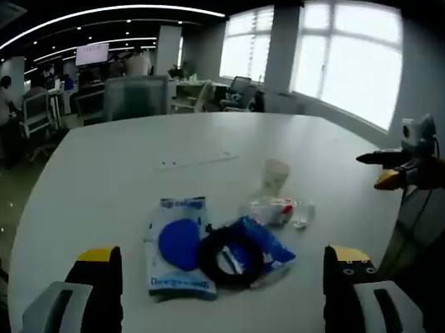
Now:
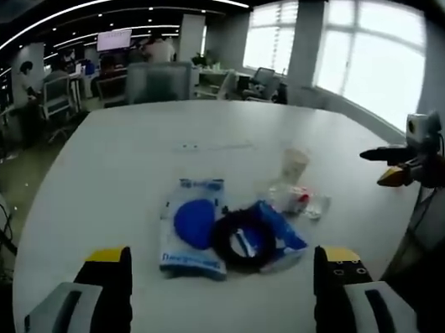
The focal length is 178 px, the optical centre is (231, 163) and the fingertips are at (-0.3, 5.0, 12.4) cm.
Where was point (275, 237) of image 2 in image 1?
[262, 252]
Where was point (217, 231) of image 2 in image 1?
[203, 250]
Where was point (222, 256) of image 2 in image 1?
[210, 275]
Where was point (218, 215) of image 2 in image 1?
[203, 234]
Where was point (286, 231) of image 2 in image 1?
[272, 244]
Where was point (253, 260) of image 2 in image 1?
[241, 277]
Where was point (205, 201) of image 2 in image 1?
[188, 221]
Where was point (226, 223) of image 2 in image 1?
[211, 241]
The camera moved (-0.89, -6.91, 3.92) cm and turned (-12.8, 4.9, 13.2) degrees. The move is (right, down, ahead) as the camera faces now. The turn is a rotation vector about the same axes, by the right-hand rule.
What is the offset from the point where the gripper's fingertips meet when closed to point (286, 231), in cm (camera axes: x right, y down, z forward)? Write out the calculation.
In image 1: (272, 244)
Lens distortion: small
With the camera's turn undone = (272, 244) rotated by (12.8, -4.9, -13.2) degrees = (266, 190)
Shift in y = 190 − 231 = -41 px
Pixels from centre = 190 − 163 = 27 px
Depth = (focal length × move down − pixels from centre × move ahead) / shift = (178 × (-6.91) − 27 × 3.92) / (-41) = (-1229.98 − 105.84) / (-41) = -1335.82 / (-41) = 32.6 cm
Right of the camera ≈ 11.0 cm
Down from the camera ≈ 13.6 cm
From the fingertips = (right, down, depth) − fingertips = (11.0, 13.6, 32.6) − (-0.3, 5.0, 12.4) = (11.3, 8.6, 20.2) cm
Would the fingertips close on that exact spot? no
